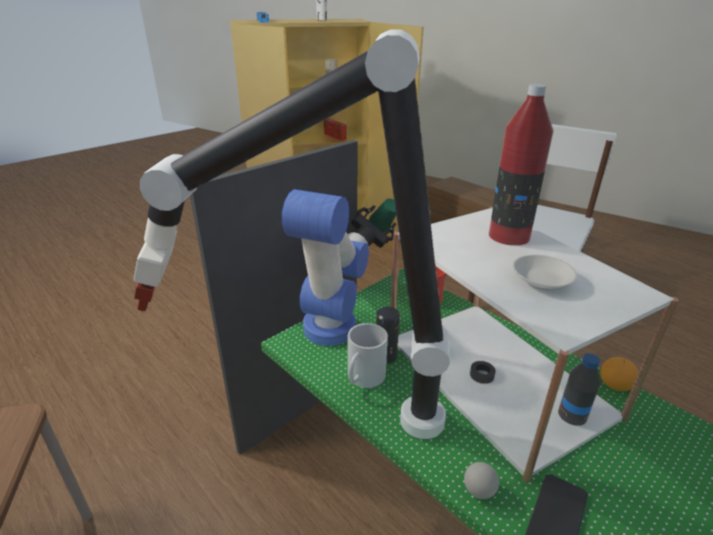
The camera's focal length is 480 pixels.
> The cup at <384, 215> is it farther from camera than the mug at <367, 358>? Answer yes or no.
Yes.
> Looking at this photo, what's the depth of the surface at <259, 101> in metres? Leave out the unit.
2.37
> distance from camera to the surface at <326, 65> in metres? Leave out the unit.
2.53
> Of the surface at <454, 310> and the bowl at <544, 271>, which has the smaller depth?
bowl at <544, 271>
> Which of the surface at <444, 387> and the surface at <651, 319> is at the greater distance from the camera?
surface at <651, 319>
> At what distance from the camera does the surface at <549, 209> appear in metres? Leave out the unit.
2.31
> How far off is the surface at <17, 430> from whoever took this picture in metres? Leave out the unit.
1.17
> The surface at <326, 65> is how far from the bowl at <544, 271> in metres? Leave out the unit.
2.01
